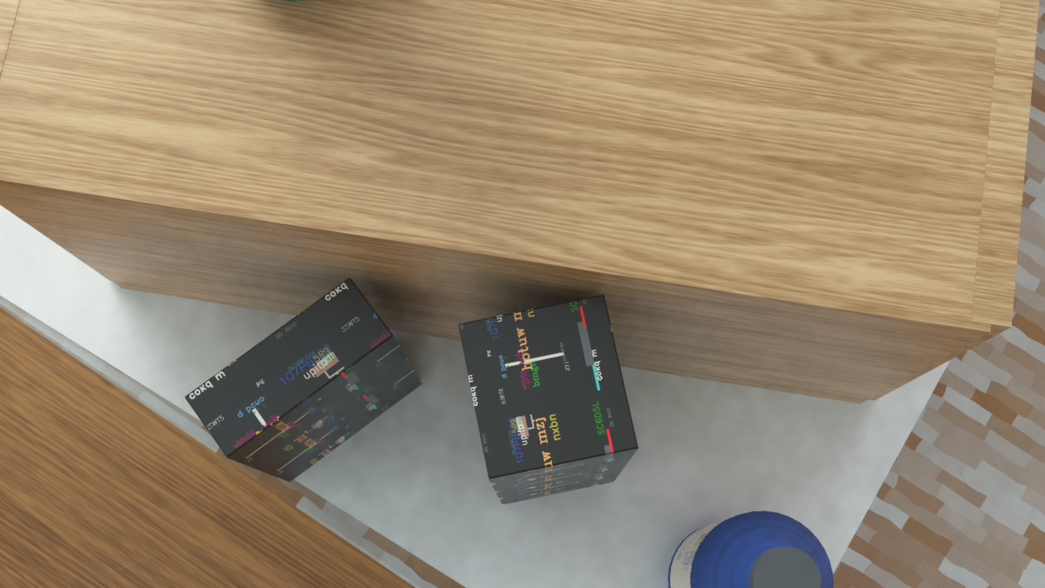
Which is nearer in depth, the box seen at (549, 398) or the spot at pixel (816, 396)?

the box seen at (549, 398)

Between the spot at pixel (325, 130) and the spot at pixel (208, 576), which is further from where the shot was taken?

the spot at pixel (208, 576)

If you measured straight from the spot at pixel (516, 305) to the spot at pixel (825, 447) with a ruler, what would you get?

239 mm

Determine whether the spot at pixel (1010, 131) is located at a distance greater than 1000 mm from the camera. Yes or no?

no

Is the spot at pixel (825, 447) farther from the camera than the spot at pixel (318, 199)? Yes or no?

yes

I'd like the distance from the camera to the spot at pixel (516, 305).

682 mm

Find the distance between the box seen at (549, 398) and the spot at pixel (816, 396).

267 mm

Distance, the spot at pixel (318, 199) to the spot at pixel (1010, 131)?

310 mm

